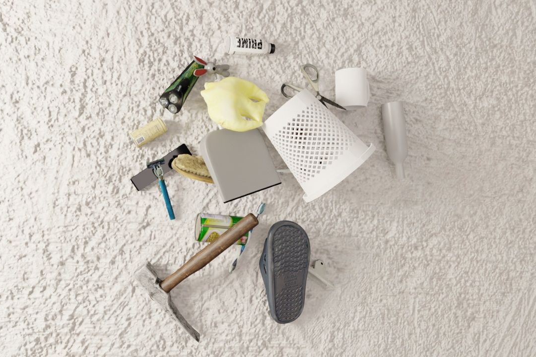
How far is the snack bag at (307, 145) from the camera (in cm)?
112.8
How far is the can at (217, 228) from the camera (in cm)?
104.9
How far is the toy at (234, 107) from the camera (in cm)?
103.6
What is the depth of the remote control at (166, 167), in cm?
104.5
